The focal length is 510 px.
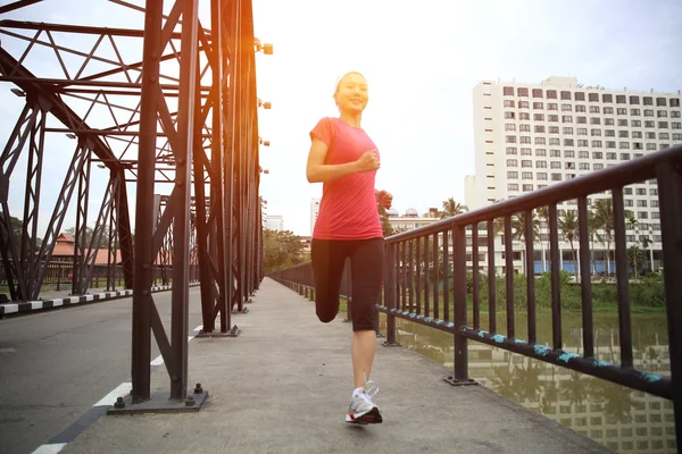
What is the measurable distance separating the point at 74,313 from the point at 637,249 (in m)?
10.4

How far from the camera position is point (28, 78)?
1020 centimetres

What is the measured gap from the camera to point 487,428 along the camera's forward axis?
2.43 meters

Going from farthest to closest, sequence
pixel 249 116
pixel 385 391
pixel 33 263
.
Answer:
pixel 249 116 > pixel 33 263 > pixel 385 391

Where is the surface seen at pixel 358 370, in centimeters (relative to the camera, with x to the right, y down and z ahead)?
(9, 73, 261)

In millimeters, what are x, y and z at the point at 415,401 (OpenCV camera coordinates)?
(428, 1004, 2951)

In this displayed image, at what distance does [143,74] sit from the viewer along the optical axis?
122 inches

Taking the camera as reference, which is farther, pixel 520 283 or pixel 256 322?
pixel 256 322

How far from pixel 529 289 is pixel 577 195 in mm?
742

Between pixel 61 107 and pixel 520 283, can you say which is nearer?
pixel 520 283

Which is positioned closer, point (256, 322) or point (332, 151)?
point (332, 151)

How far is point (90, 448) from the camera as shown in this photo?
222 cm

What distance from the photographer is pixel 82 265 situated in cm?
1468

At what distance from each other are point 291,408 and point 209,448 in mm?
700

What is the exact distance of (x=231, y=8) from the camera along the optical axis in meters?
7.92

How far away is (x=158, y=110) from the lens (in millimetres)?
3109

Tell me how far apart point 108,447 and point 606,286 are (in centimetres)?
224

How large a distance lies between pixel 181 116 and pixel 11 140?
343 inches

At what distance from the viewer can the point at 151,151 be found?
3.04 meters

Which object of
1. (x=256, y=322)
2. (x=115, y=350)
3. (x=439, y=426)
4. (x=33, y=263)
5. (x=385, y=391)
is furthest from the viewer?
(x=33, y=263)

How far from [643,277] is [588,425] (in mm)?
3424

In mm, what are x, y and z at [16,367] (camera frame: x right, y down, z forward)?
(-2765, 1196, 4371)

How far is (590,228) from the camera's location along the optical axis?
90.4 inches
